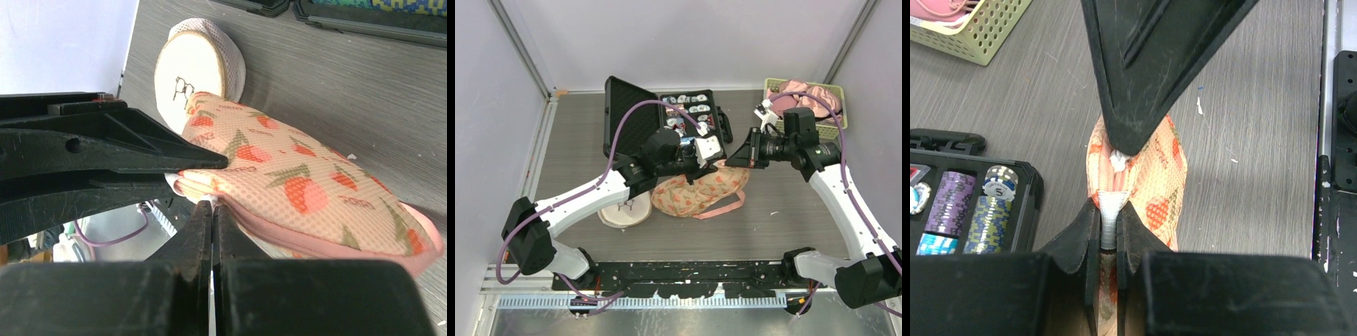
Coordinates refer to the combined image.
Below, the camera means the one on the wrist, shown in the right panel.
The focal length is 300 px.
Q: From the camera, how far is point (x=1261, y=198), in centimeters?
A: 37.5 centimeters
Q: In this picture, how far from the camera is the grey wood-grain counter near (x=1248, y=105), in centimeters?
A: 41.9 centimeters
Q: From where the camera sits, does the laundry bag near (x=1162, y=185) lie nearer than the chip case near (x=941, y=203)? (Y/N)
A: Y
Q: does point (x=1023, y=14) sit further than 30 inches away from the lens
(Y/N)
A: N
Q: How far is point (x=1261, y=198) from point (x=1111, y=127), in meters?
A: 0.307 meters
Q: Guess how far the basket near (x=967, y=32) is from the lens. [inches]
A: 15.7 inches
